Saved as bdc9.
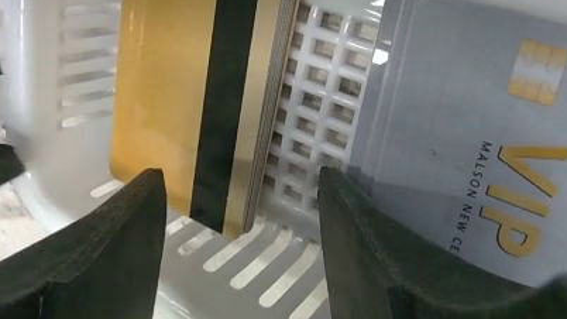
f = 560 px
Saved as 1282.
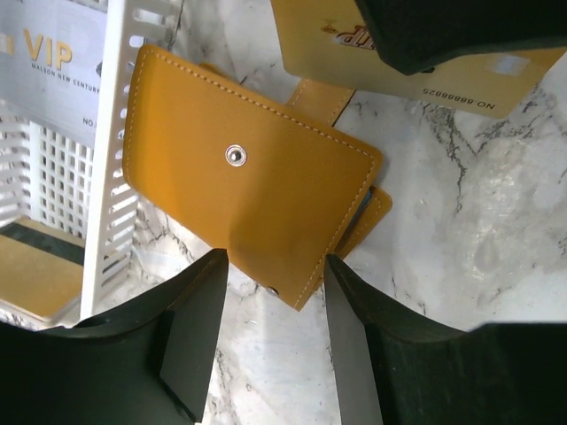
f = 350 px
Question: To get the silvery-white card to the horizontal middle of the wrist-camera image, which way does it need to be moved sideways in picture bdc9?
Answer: Left.

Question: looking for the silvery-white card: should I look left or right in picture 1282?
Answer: Left.

